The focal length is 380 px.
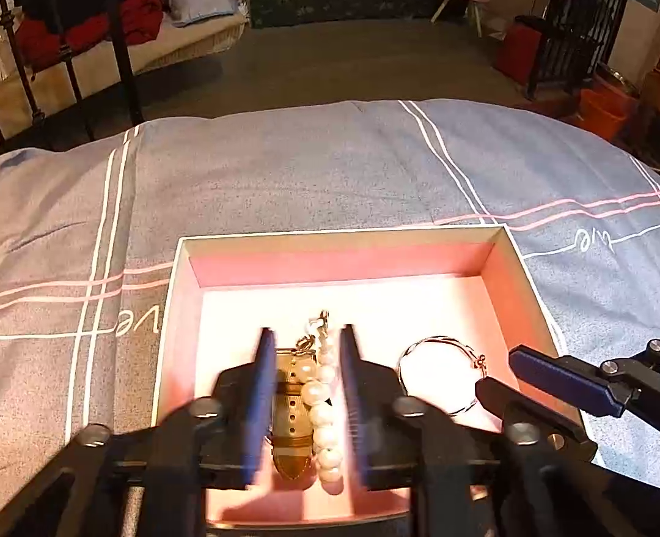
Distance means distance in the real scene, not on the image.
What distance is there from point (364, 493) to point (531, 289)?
14.3 centimetres

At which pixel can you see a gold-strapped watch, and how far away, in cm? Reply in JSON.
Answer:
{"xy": [292, 404], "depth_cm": 14.4}

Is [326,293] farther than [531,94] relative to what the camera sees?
No

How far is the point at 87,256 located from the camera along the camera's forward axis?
10.14 inches

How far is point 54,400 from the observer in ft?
0.61

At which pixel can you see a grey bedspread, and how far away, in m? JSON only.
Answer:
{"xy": [278, 172], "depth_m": 0.314}

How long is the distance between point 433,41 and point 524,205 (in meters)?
2.25

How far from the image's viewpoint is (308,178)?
12.21 inches

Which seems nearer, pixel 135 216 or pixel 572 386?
pixel 572 386

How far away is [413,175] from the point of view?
0.32 metres

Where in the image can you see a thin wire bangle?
[437, 370]

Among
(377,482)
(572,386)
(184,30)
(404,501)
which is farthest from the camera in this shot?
(184,30)

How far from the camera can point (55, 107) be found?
925 mm

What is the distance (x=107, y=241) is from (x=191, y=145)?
129mm

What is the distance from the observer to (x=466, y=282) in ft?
0.83

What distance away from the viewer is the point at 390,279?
0.820 ft

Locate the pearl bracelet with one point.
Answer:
[326, 407]

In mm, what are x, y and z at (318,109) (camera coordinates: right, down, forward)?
(-12, -176, 390)

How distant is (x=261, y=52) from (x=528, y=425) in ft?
6.75

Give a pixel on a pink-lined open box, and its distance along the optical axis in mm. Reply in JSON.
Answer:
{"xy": [514, 257], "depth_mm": 210}

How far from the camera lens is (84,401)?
0.621 ft

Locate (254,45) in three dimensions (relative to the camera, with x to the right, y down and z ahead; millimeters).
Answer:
(-409, -1235, 1795)
